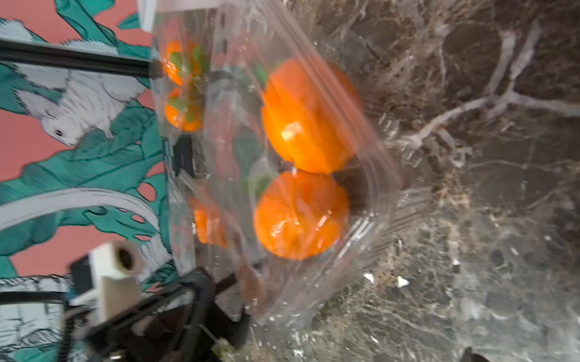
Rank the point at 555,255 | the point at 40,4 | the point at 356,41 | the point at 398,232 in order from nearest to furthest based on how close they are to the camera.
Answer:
the point at 555,255 → the point at 398,232 → the point at 356,41 → the point at 40,4

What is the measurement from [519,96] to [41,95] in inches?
34.18

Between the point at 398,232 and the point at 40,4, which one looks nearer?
the point at 398,232

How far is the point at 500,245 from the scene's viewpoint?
120mm

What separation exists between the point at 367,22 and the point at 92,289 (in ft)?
0.893

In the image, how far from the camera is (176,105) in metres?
0.441

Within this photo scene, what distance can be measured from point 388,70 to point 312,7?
100 millimetres

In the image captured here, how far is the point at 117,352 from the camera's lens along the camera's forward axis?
179 mm

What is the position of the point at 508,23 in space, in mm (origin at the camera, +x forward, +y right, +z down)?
(116, 90, -60)

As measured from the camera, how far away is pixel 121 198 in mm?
725

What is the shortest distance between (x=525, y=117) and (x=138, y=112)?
828mm

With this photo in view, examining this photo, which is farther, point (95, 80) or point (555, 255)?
point (95, 80)

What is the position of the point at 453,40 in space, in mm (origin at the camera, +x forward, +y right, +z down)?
(138, 79, -63)

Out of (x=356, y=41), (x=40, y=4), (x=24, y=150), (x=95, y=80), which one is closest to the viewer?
(x=356, y=41)

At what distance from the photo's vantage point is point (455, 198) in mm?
138

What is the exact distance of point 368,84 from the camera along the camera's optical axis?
187 mm

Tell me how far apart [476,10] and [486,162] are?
63 mm

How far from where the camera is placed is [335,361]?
233mm

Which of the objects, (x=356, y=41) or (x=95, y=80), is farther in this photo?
(x=95, y=80)

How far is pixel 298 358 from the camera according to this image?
28.7 centimetres

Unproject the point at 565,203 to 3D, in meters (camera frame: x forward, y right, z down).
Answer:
(0.100, 0.103, 0.008)

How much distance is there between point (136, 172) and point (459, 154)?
759mm

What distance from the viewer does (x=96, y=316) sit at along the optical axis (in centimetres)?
23.9
